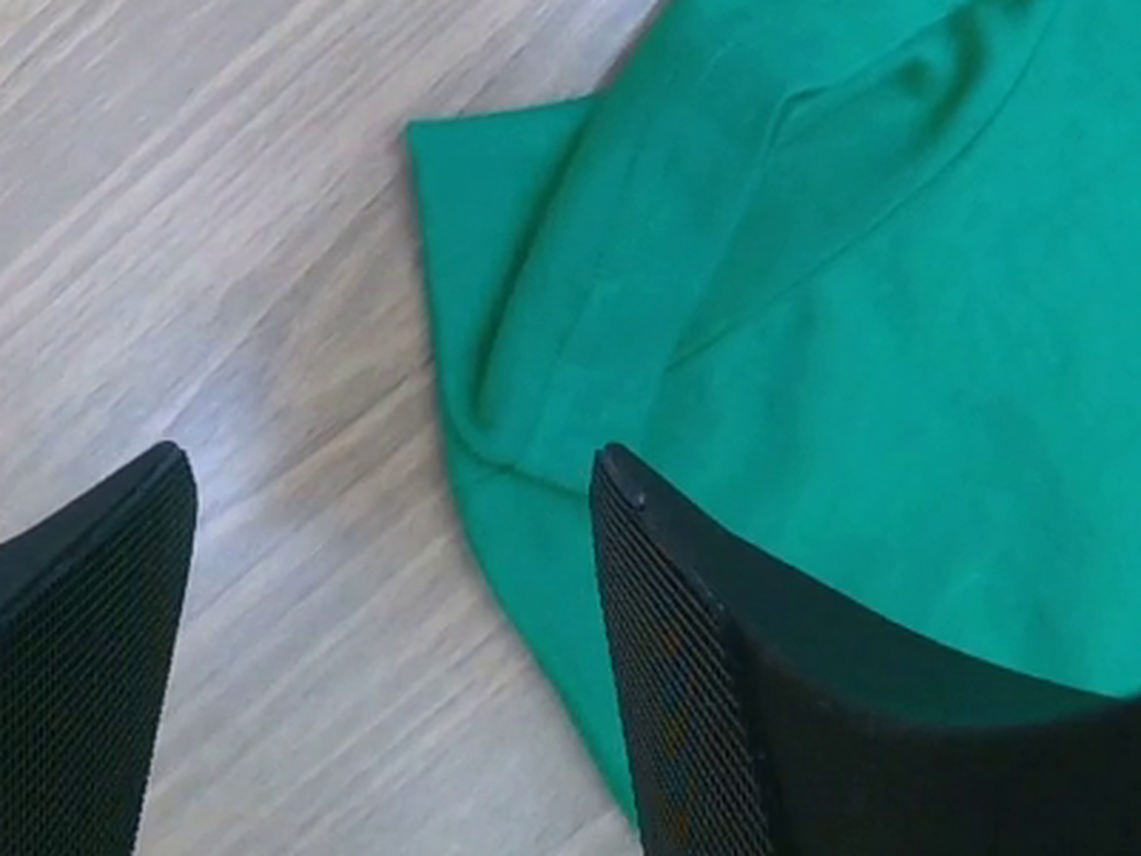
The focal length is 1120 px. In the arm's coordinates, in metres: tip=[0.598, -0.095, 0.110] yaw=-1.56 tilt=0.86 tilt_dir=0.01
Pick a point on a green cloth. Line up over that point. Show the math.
Green cloth: at (926, 245)
Where the gripper would land: (402, 397)
Offset right in the picture ≈ 0.108 m
Offset up in the picture ≈ 0.031 m
Picture right, in the arm's axes = (cos(yaw), sin(yaw)) = (cos(-1.56), sin(-1.56)) = (0.011, -1.000)
Picture up, in the arm's axes = (-sin(yaw), cos(yaw)) = (1.000, 0.011)
Move = offset right · picture right + offset up · picture up = 0.108 · (0.011, -1.000) + 0.031 · (1.000, 0.011) = (0.032, -0.108) m
New position = tip + move = (0.598, -0.095) + (0.032, -0.108) = (0.630, -0.203) m
Distance to move = √(0.032² + (-0.108)²) = 0.113 m
Lined up before the move (within 0.02 m)? 0.113 ≥ 0.02, so no
